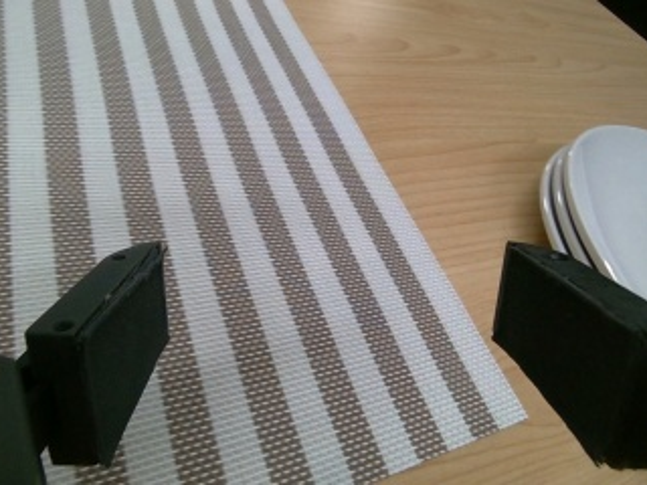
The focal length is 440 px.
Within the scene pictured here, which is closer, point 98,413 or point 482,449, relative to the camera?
point 98,413

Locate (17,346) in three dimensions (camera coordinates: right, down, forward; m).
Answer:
(-0.081, 0.028, 0.110)

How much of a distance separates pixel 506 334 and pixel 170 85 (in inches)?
6.60

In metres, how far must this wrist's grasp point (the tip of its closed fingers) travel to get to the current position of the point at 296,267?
0.045

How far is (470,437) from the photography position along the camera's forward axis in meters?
0.144

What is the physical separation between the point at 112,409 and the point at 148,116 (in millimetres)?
137

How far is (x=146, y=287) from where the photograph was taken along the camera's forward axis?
8.1 centimetres

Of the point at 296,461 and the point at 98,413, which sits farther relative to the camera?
the point at 296,461

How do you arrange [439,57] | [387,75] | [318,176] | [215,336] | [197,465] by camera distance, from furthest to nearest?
1. [439,57]
2. [387,75]
3. [318,176]
4. [215,336]
5. [197,465]

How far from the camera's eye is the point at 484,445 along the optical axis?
144mm

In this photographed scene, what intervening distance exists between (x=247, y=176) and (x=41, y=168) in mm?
73

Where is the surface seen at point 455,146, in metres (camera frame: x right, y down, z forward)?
(0.071, -0.052, 0.244)

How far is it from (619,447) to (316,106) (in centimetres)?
18.7

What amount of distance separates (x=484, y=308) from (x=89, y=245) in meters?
0.148

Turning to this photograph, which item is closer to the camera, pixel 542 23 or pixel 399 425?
pixel 399 425

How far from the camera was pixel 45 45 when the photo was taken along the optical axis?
177mm

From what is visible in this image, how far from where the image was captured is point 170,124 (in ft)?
0.579

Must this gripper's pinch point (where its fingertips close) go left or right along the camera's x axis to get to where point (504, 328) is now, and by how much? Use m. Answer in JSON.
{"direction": "right", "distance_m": 0.038}

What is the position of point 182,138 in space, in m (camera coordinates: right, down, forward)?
(-0.057, -0.042, 0.175)

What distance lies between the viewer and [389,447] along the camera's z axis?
0.432ft

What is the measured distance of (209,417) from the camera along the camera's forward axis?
118 mm

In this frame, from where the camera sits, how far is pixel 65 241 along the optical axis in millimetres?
131

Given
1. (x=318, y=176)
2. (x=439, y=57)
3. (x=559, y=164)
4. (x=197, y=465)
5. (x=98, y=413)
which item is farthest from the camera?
(x=439, y=57)

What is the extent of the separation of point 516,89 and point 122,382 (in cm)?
32.6

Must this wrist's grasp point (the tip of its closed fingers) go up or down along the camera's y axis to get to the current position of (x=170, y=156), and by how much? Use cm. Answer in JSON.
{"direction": "up", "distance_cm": 4.1}

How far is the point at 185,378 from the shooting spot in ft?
0.398

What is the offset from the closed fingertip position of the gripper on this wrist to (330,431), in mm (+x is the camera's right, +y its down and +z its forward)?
(0, 48, 14)
